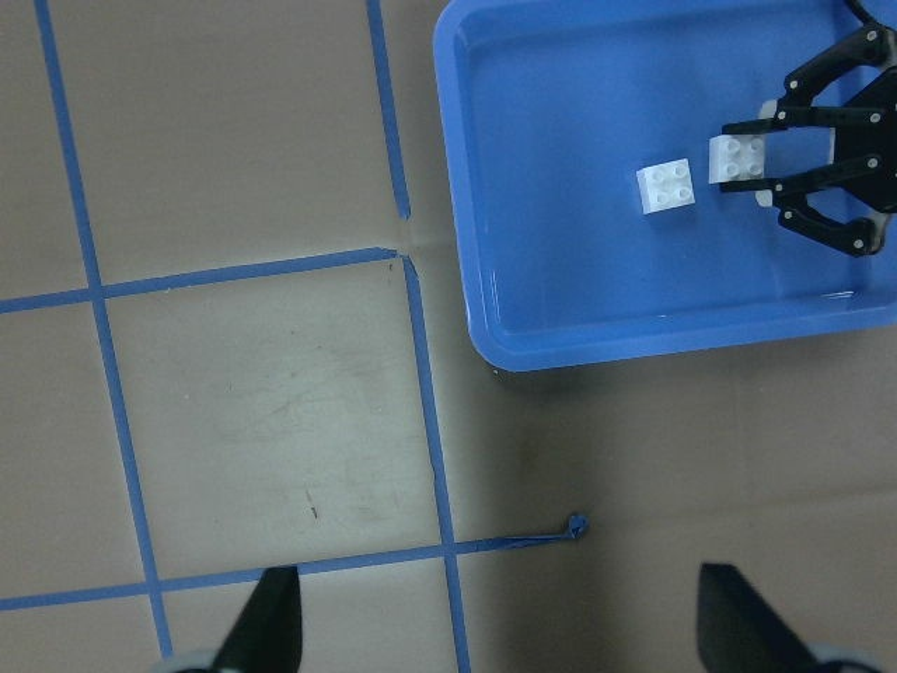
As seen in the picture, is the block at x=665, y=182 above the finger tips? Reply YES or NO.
YES.

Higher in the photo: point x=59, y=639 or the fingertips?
The fingertips.

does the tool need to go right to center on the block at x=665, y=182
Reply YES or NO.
YES

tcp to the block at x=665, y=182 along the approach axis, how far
13 in forward.

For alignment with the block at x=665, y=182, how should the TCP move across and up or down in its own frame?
6 in right; 5 in up.

